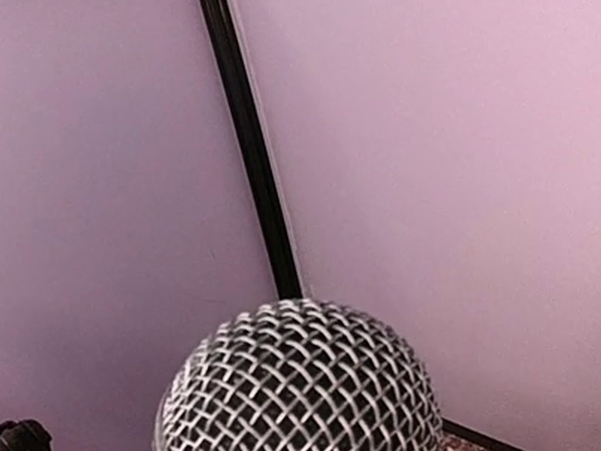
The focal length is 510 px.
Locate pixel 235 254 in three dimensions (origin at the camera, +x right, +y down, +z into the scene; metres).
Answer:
(-0.106, 0.047, 0.828)

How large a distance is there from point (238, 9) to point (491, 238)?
48.3 cm

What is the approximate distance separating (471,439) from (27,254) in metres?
0.659

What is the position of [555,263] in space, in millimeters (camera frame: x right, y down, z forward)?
(277, 38, 508)

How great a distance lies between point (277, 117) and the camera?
29.91 inches

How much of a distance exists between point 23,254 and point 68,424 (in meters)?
0.264

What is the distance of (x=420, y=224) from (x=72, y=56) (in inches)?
19.89

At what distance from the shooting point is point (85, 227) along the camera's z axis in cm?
65.1

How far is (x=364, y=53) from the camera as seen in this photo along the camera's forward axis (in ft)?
1.946

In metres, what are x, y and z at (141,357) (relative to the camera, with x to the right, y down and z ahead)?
(-0.238, 0.200, 0.727)

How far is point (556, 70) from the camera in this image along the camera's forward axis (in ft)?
1.419

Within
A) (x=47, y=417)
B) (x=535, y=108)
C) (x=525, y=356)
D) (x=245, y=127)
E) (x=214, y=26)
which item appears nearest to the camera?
(x=535, y=108)

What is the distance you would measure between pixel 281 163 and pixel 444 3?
0.381 metres

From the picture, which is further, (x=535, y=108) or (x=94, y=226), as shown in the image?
(x=94, y=226)

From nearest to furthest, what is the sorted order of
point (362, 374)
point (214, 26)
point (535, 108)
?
point (362, 374), point (535, 108), point (214, 26)

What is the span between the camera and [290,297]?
0.888 m

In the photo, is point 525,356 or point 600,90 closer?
point 600,90

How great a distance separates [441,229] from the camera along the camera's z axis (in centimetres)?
61.2

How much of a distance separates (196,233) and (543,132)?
516 mm

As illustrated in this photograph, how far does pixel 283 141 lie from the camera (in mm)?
769

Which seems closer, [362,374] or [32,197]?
[362,374]

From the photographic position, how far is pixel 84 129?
0.635 meters

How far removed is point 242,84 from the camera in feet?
2.516
